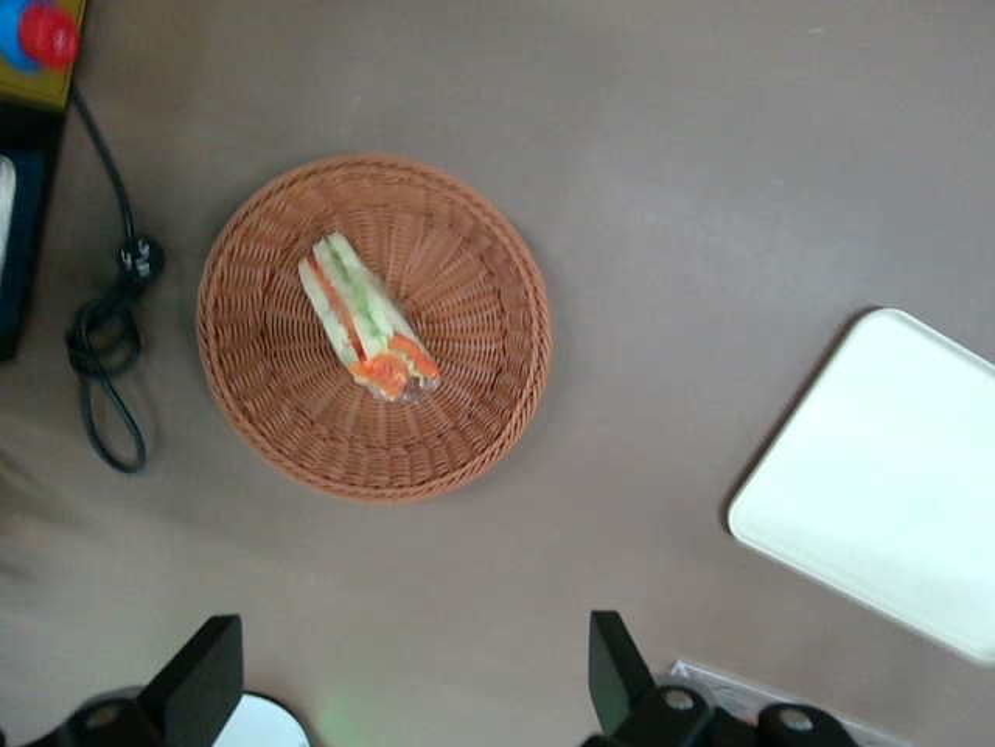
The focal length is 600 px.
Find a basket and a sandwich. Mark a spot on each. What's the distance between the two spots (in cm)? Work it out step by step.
Basket: pixel (468, 422), depth ≈ 55.5 cm
Sandwich: pixel (366, 319), depth ≈ 45.2 cm
Difference in the image plane ≈ 11.0 cm
Depth difference = 55.5 - 45.2 = 10.3 cm
Total distance = sqrt(difference in the image plane^2 + depth difference^2) = sqrt(11.0^2 + 10.3^2) = 15.1 cm
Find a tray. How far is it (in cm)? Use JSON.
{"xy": [886, 498], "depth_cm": 60.2}
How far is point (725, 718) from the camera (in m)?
0.10
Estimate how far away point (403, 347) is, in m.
0.46
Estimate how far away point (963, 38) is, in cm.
50.3
